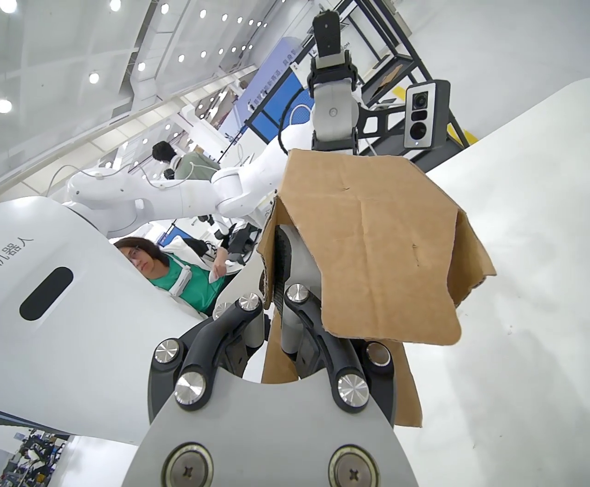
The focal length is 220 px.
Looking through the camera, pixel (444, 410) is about 0.9 feet away.
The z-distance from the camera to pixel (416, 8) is 10.6 feet.
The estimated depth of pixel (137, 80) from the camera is 13.9 feet.
